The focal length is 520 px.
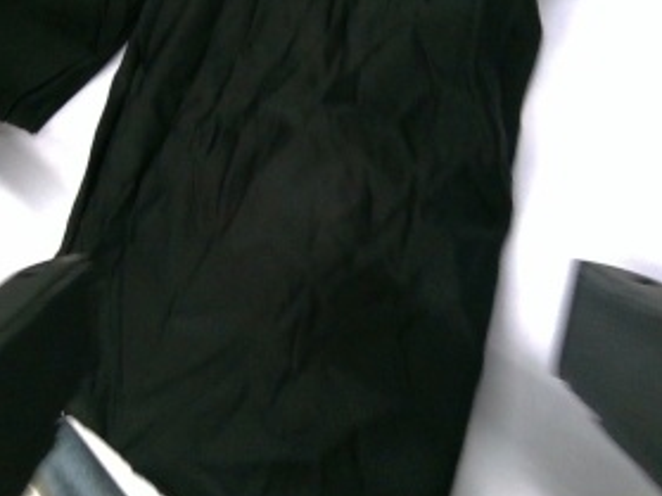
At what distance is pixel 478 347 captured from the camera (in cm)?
13.9

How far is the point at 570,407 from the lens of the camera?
0.13 meters

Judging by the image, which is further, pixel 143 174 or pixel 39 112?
pixel 39 112

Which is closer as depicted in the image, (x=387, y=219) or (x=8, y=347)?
(x=8, y=347)

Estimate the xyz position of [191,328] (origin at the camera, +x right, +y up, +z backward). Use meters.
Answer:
(-0.048, -0.028, -0.174)

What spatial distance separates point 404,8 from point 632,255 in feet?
0.35

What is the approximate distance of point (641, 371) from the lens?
0.256 ft

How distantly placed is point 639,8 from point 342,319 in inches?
4.70

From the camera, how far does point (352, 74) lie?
0.592 feet

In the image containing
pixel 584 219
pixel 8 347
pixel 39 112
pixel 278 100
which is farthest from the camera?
pixel 39 112

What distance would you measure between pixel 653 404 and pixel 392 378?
0.246ft

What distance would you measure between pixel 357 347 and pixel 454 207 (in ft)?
0.16

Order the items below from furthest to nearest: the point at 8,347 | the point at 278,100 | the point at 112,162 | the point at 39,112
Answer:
1. the point at 39,112
2. the point at 112,162
3. the point at 278,100
4. the point at 8,347

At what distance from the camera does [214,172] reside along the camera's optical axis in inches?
7.51

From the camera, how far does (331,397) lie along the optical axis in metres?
0.15

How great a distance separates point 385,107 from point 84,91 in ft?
0.51

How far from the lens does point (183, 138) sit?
0.664ft

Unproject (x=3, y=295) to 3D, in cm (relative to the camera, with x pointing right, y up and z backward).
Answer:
(-4.8, -0.7, -7.1)

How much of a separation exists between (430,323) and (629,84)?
3.27 inches

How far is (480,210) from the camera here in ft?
0.49

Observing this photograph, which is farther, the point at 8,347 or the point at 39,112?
the point at 39,112

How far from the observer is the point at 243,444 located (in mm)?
154

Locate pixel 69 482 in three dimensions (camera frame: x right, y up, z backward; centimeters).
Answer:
(-13.9, -12.6, -26.2)
